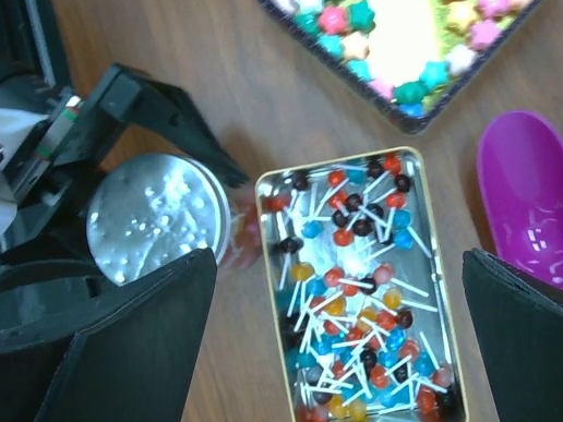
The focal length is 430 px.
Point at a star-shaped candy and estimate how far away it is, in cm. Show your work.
Pixel: (332, 19)
Edge pixels: (319, 20), (347, 20)
Size in pixels = 347 - 319 = 28 px
Real size ≈ 2.2 cm
Depth = focal length × real size / size in pixels = 430 × 2.2 / 28 = 33.8 cm
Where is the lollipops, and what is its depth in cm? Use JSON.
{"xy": [383, 274], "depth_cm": 32.1}
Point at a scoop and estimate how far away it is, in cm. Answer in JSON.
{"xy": [534, 204], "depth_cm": 30.3}
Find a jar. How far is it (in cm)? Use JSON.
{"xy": [157, 218], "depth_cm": 24.5}
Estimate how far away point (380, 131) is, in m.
0.34
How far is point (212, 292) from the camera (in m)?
0.15
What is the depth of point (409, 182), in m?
0.32
